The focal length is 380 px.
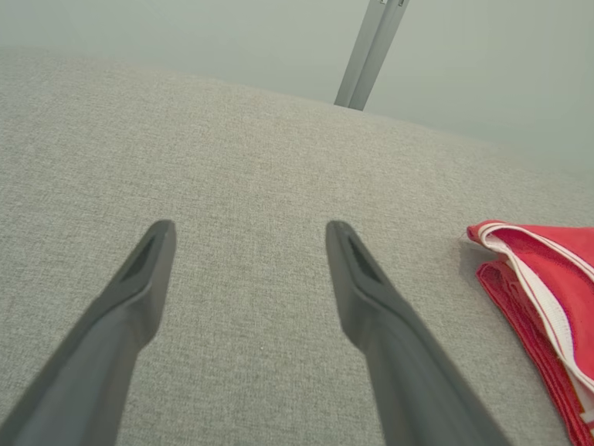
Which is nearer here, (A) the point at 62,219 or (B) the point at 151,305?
(B) the point at 151,305

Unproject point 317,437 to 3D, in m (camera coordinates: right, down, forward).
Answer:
(0.009, 0.098, 0.176)

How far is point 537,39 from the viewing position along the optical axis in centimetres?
75.8

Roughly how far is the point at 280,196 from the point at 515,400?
0.185 m

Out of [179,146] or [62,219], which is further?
[179,146]

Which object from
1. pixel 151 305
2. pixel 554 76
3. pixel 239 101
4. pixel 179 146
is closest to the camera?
pixel 151 305

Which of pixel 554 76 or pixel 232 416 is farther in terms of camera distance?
pixel 554 76

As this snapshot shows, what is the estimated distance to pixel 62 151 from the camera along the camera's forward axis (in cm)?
25.3

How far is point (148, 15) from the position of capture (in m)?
0.663

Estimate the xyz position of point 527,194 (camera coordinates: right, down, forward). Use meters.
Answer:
(0.228, -0.029, 0.404)

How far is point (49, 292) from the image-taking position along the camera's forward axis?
175 mm

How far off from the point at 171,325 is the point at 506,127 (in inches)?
35.33

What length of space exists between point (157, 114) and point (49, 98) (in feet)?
0.331

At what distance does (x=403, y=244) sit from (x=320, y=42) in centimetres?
57.7

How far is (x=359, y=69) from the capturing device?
770 millimetres

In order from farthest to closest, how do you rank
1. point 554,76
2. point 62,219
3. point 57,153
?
point 554,76, point 57,153, point 62,219

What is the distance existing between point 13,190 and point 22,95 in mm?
147

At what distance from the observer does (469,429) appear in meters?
0.060

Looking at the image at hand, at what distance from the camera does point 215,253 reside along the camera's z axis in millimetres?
225

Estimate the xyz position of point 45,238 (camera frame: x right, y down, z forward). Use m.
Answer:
(-0.143, 0.009, 0.196)

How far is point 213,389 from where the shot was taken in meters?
0.173

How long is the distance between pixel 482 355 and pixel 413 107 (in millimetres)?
701

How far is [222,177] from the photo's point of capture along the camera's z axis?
0.281 m
